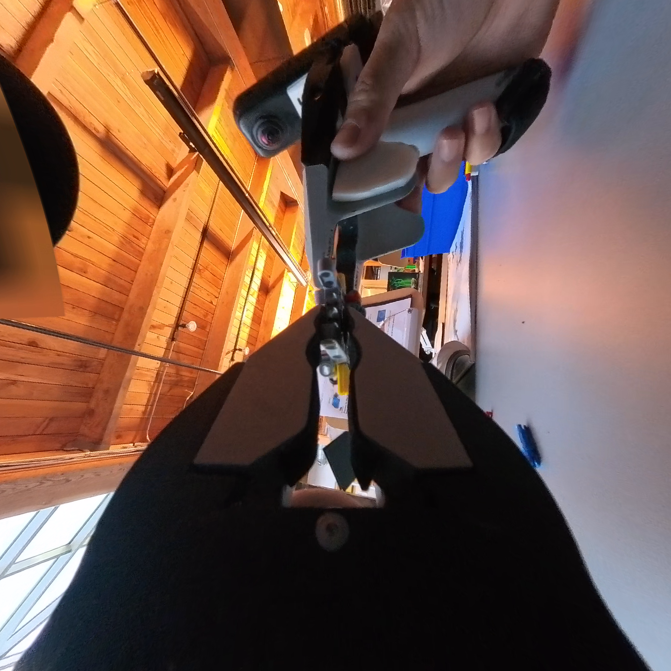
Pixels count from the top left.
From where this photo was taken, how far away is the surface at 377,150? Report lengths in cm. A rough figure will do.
15 cm

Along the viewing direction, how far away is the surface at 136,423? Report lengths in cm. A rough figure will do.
295 cm

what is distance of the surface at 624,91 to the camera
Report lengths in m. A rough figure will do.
0.10 m

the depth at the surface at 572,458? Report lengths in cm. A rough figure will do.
11 cm

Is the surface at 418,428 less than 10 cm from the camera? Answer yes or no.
yes

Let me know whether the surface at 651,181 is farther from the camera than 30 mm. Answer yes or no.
yes

